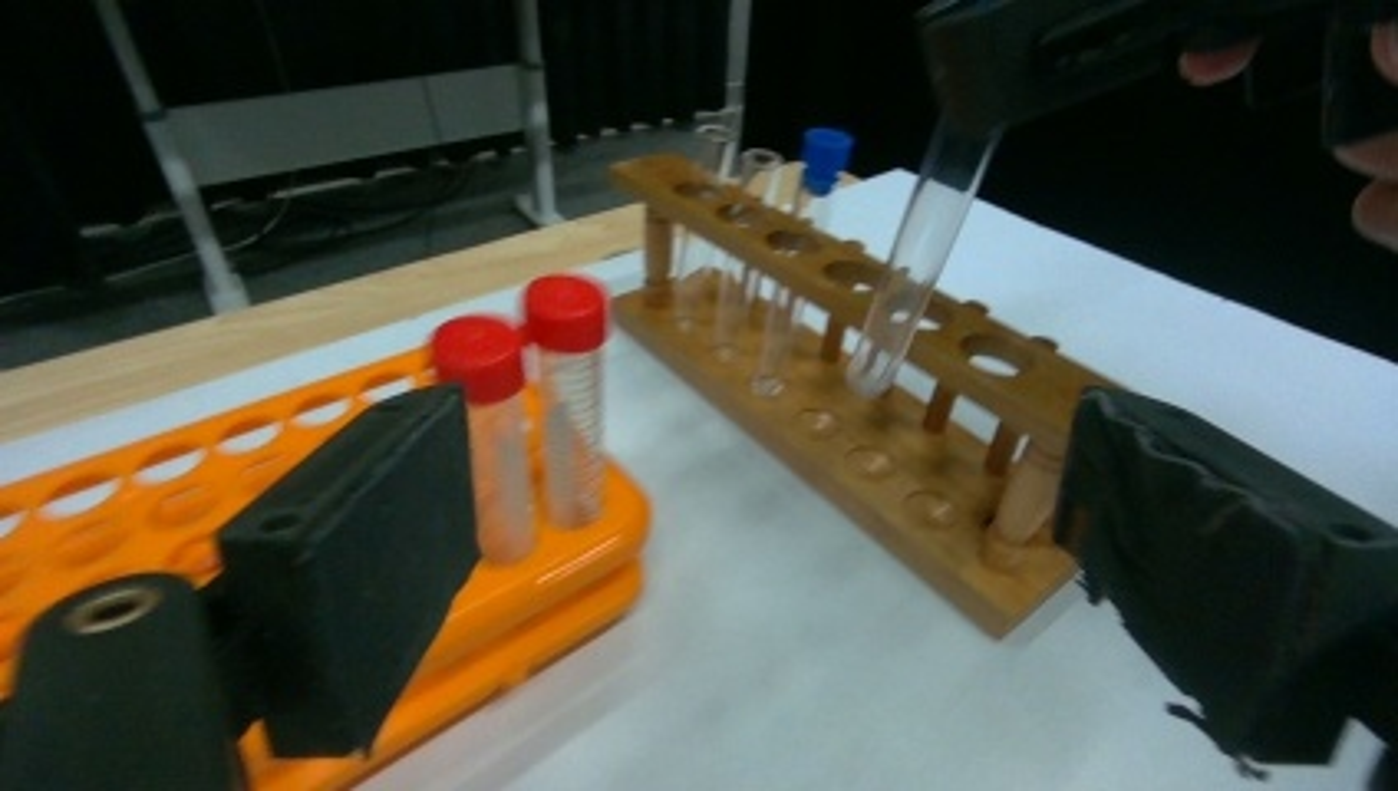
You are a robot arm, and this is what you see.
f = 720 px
[request] distance from camera to the orange rack at (120, 515)? Use inches.
[reply] 7.9 inches.
[request] From this photo, how wide is the red cap at (479, 360)? Use inches.
[reply] 0.7 inches.
[request] which of the wooden rack at (947, 492) and the red cap at (479, 360) does the camera see from farther away
[reply] The wooden rack.
